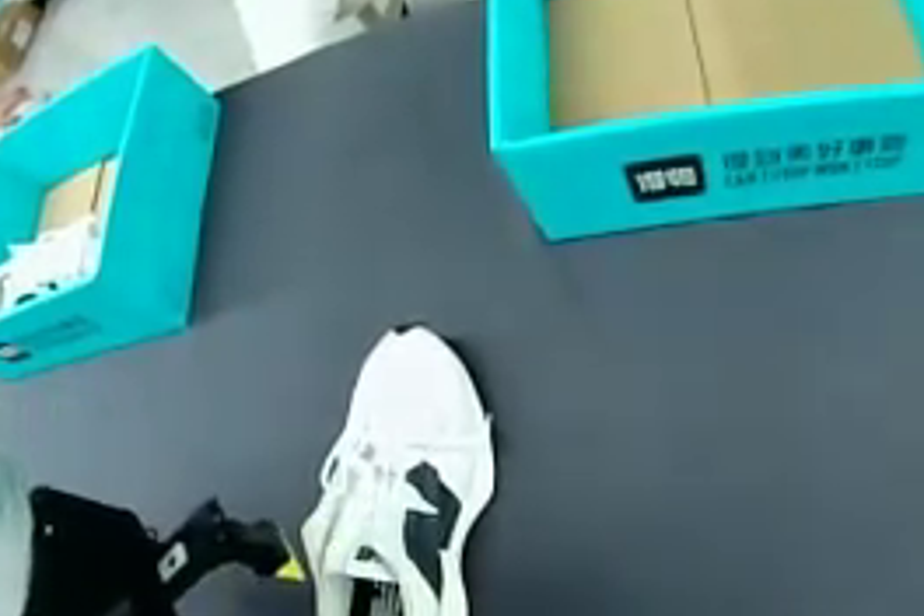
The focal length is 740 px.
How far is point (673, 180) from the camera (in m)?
0.520
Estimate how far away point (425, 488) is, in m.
0.518
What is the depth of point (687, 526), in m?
0.518
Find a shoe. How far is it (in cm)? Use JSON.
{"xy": [397, 509], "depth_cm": 49.7}
